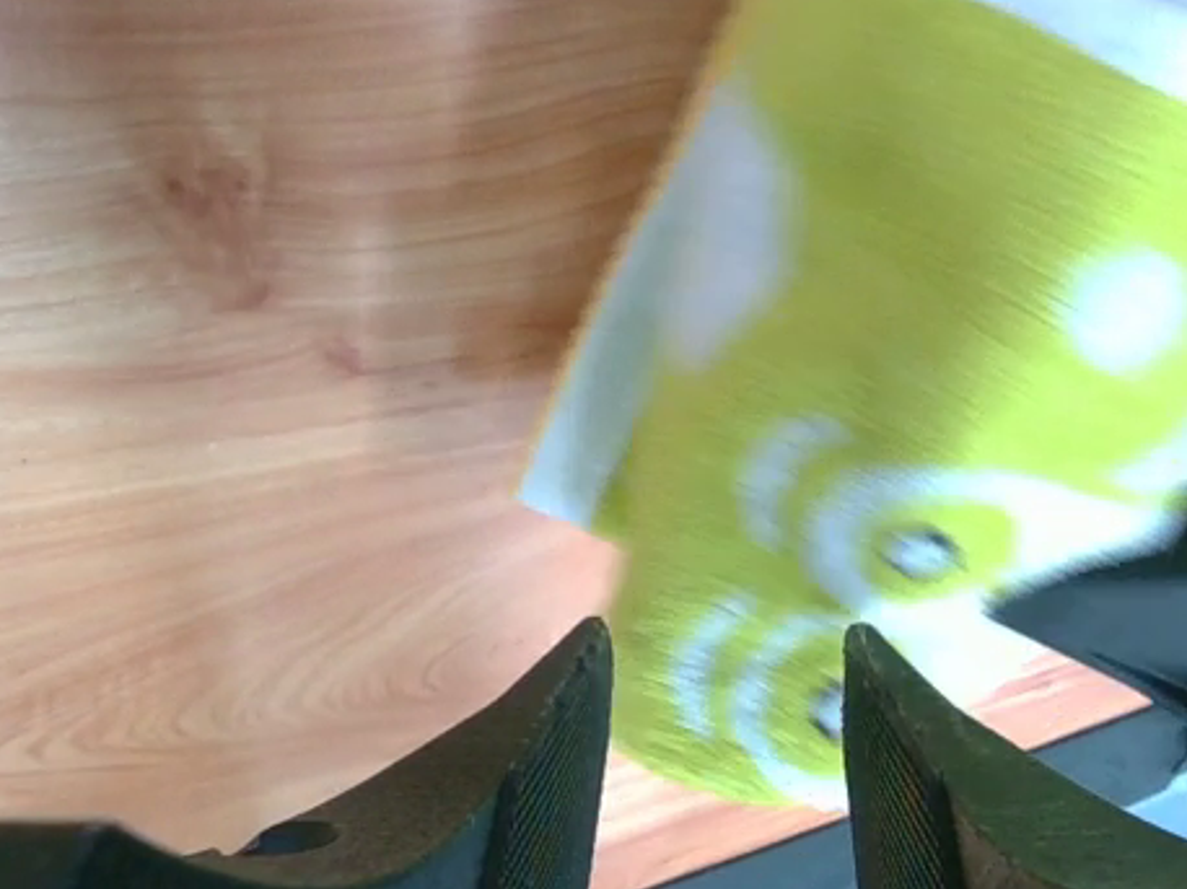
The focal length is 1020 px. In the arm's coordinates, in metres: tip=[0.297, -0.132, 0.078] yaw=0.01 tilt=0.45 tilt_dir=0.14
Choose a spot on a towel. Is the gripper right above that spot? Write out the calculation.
Towel: at (1022, 156)
Going straight down, the gripper lands at: (715, 630)
Error right in the picture ≈ 0.032 m
Error up in the picture ≈ 0.072 m
Picture right, in the arm's axes = (cos(yaw), sin(yaw)) = (cos(0.01), sin(0.01)) = (1.000, 0.010)
Picture up, in the arm's axes = (-sin(yaw), cos(yaw)) = (-0.010, 1.000)
Move = error right × picture right + error up × picture up = 0.032 × (1.000, 0.010) + 0.072 × (-0.010, 1.000) = (0.031, 0.072) m
Target = tip + move = (0.297, -0.132) + (0.031, 0.072) = (0.328, -0.060) m
Length of the move = √(0.031² + 0.072²) = 0.078 m
Lined up (within 0.02 m)? 0.078 ≥ 0.02, so no
